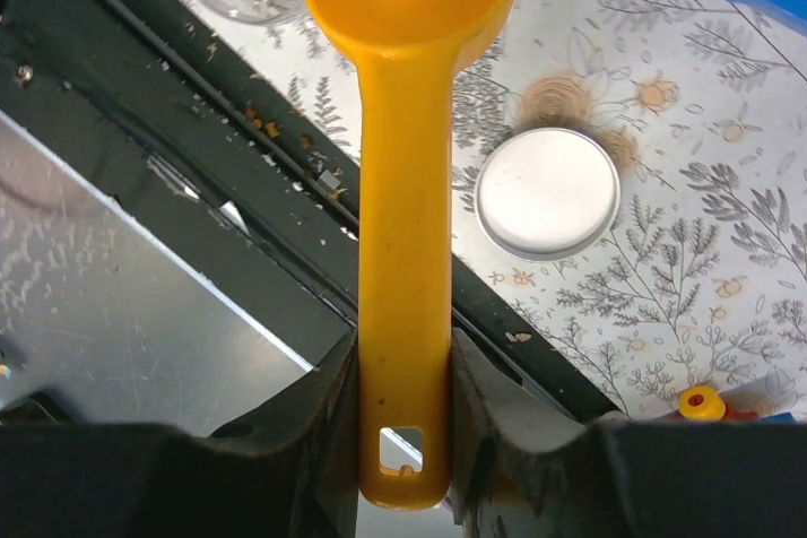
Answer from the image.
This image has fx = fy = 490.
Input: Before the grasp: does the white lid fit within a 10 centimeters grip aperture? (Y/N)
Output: Y
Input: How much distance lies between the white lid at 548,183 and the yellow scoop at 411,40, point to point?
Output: 20.5 centimeters
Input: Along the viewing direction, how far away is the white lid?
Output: 30.1 centimeters
